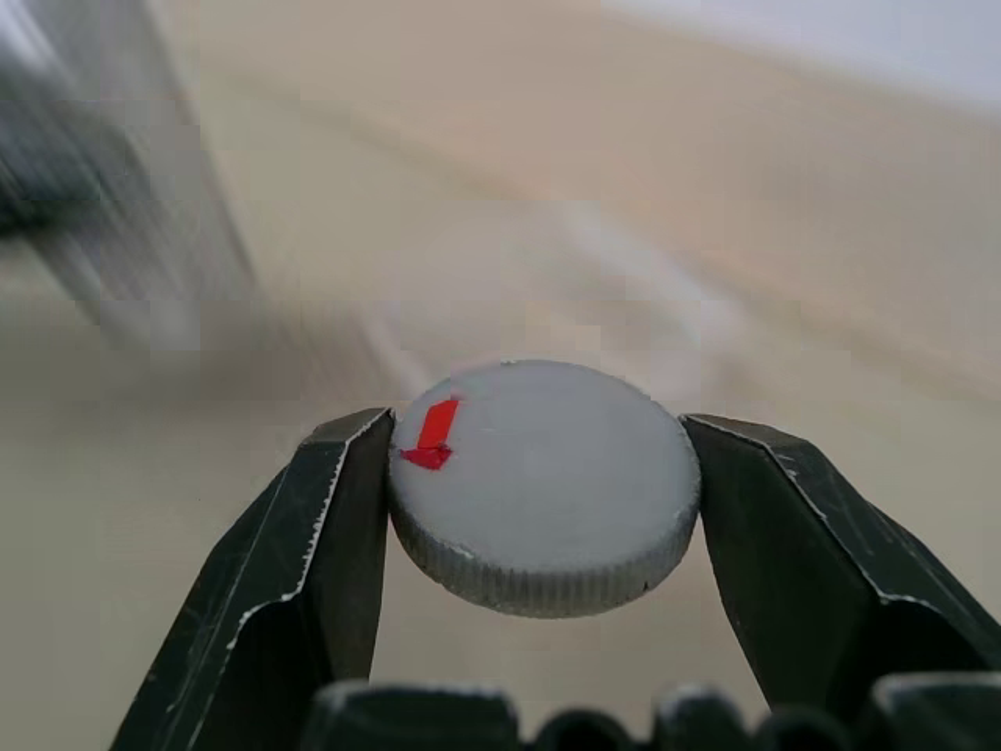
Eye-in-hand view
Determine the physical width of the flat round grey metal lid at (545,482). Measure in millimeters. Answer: 45
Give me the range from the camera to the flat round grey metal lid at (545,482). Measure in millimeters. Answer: 89
